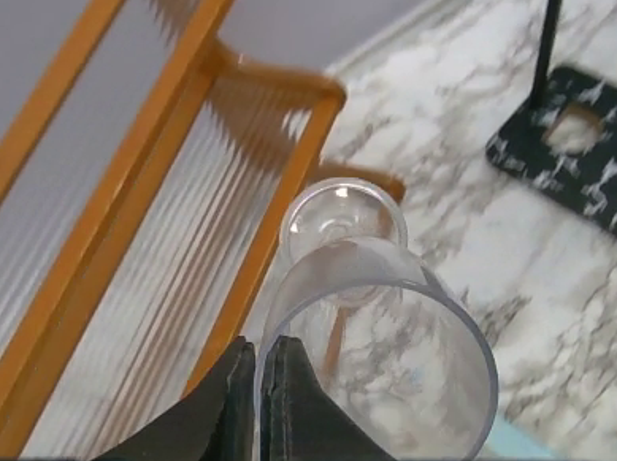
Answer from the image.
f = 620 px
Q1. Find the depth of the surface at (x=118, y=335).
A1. The surface at (x=118, y=335) sits about 65.3 cm away.

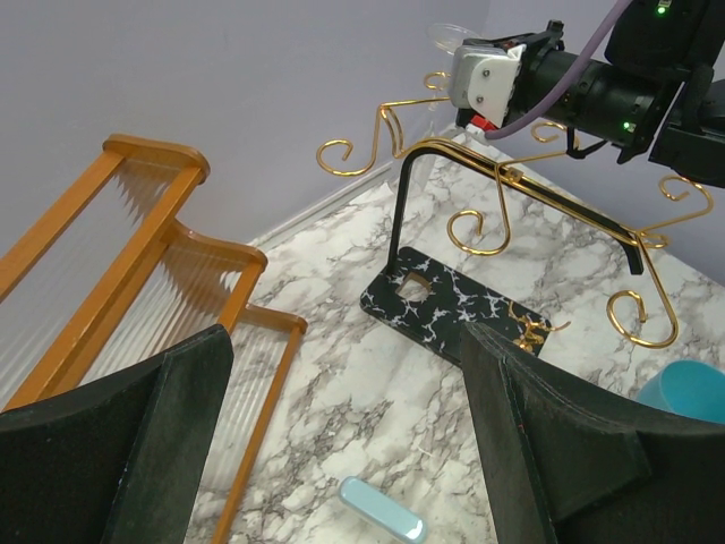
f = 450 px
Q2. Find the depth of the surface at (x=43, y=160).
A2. The surface at (x=43, y=160) sits about 46.3 cm away.

